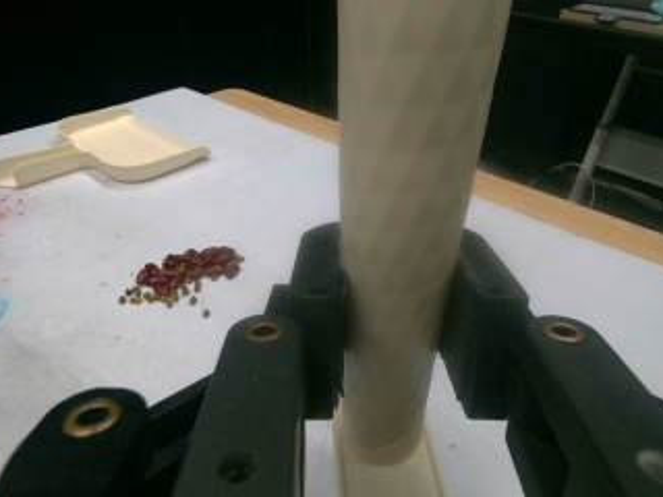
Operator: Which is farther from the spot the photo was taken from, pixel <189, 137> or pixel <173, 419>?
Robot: pixel <189, 137>
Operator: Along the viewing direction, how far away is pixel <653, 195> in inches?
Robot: 57.9
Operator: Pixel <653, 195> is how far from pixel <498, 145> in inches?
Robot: 24.0
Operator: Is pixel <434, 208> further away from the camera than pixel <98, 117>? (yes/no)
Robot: no
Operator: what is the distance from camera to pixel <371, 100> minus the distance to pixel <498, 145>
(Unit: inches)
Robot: -70.8
